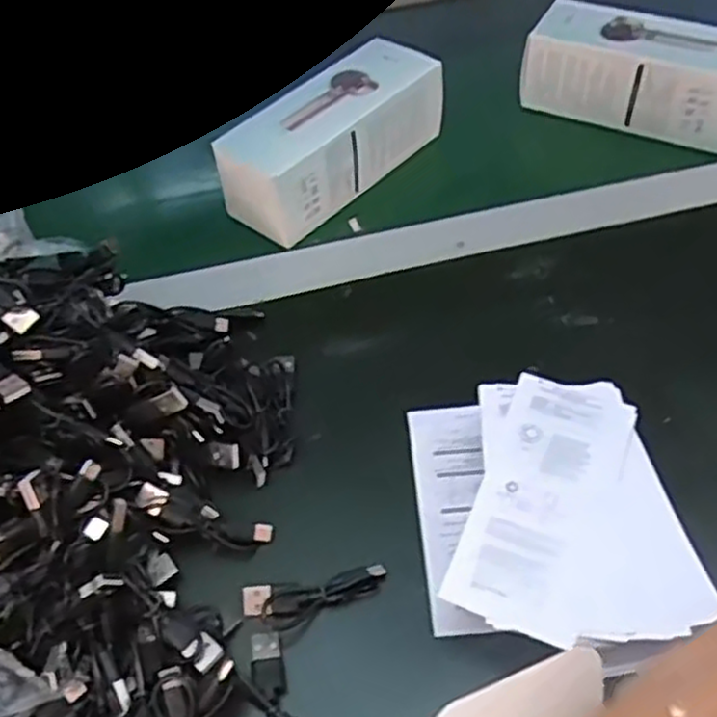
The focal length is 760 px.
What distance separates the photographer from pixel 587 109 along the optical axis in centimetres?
55.2

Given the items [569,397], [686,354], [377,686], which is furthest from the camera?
[686,354]

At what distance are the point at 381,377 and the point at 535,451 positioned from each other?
0.11 metres

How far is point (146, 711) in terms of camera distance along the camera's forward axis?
300mm

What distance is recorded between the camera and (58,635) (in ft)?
1.03

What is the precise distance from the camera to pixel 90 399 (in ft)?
1.17

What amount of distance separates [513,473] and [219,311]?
0.655 feet

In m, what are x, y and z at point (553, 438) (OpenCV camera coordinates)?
(0.090, 0.037, 0.349)

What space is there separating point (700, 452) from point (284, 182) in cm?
28.2

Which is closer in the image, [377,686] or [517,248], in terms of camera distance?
[377,686]

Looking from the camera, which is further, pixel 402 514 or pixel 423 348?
pixel 423 348

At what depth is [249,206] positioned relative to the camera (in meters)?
0.49

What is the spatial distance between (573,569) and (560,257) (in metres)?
0.21

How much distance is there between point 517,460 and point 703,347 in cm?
16.1

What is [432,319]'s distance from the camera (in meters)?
0.44

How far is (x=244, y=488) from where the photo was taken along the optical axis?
0.38 metres

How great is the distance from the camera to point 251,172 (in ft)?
1.55

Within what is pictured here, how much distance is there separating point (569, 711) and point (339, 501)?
0.603 feet

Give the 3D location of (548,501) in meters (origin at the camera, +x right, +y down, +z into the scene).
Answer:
(0.084, 0.063, 0.332)

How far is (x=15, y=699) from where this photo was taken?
0.30 metres

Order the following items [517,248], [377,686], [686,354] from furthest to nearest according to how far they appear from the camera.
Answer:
[517,248], [686,354], [377,686]

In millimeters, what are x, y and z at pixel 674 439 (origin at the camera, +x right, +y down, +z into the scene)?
(164, 42, 394)

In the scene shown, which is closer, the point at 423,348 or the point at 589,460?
the point at 589,460
